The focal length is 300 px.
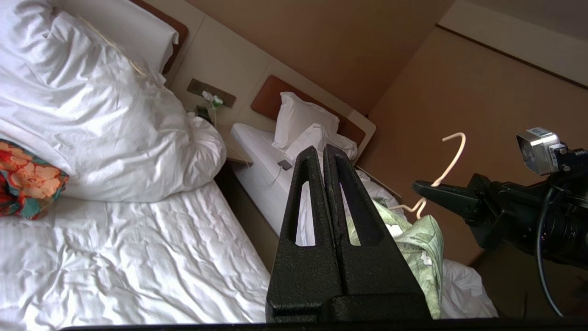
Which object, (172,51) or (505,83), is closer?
(172,51)

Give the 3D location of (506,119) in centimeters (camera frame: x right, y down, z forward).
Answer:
(172.6, -39.9, 235.4)

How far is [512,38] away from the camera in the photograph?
240.1 centimetres

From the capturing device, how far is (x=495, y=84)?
7.976 feet

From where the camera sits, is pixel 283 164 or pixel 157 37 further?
pixel 283 164

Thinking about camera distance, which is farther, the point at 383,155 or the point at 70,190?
the point at 383,155

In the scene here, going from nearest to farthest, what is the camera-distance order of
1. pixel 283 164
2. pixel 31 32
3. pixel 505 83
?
pixel 31 32
pixel 283 164
pixel 505 83

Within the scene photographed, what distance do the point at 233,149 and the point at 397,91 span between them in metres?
1.862

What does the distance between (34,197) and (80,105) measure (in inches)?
9.77

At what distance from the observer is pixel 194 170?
1057 millimetres

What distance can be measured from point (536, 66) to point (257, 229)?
247.1cm

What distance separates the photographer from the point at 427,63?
2.778 m

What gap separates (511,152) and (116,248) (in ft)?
8.847

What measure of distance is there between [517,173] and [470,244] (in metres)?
0.664

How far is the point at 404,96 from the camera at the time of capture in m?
2.869

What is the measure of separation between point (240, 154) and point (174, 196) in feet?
2.918

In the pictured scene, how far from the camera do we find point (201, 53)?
171.6cm

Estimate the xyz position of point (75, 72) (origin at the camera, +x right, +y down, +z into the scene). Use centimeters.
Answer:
(-54.6, -24.2, 74.2)

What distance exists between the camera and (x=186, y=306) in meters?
0.711

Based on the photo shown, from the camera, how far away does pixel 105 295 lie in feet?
2.051

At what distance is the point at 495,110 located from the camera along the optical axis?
94.63 inches

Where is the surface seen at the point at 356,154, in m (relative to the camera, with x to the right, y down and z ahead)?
(0.556, -0.128, 2.578)

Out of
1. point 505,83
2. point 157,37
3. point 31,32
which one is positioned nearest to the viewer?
point 31,32
